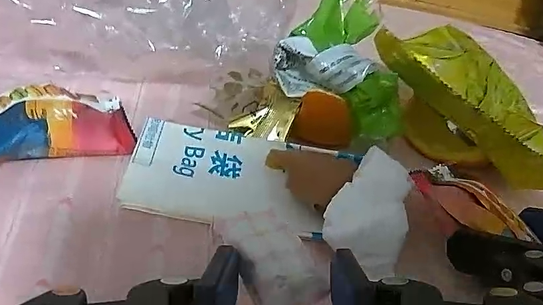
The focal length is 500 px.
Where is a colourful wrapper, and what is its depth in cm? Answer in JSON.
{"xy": [41, 121], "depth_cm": 22.5}
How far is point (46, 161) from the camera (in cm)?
22.9
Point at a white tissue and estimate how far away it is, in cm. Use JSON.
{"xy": [365, 220], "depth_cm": 20.7}
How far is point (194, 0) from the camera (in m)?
0.30
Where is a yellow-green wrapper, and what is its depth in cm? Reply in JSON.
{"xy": [443, 64], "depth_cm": 26.3}
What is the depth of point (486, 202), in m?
0.21
